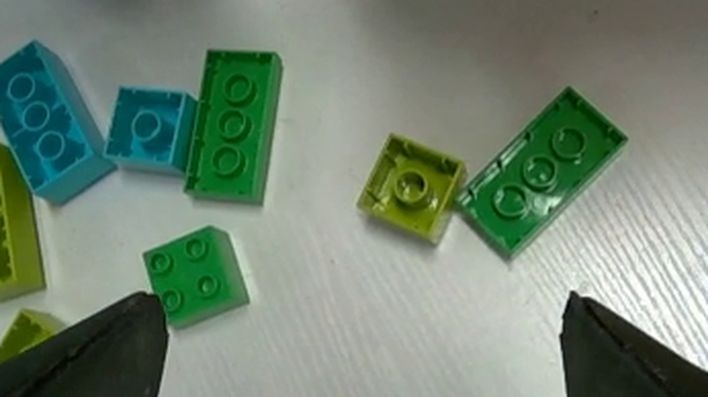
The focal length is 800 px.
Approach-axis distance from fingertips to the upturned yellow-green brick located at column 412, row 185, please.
0.132 meters in the pointing direction.
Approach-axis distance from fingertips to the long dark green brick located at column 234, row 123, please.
0.168 meters in the pointing direction.
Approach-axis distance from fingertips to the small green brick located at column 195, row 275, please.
0.104 meters in the pointing direction.
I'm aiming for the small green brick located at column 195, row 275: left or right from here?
My answer: left.
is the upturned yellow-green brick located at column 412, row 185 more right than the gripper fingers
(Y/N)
Y
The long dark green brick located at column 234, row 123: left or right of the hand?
Pretty sure it's left.
